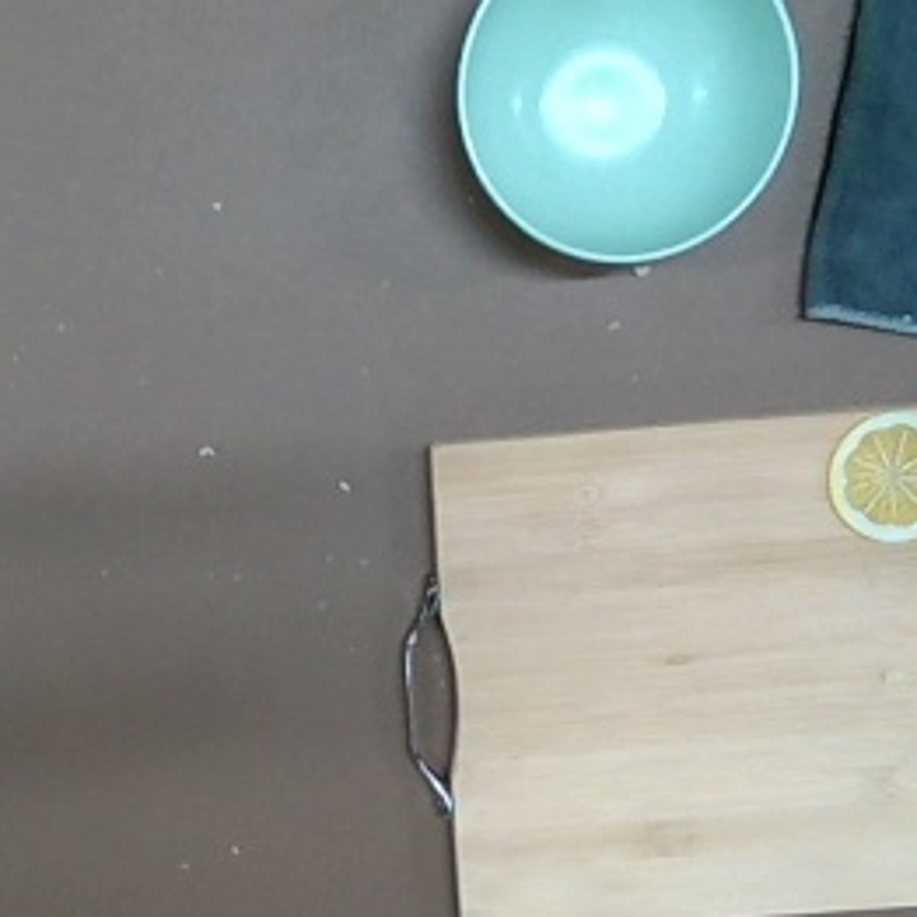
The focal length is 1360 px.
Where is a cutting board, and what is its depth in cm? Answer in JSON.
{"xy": [719, 687], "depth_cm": 62.1}
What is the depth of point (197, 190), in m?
0.588
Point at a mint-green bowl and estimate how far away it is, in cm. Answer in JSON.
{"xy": [631, 50], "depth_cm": 56.2}
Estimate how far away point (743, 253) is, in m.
0.588
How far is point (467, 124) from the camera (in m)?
0.538
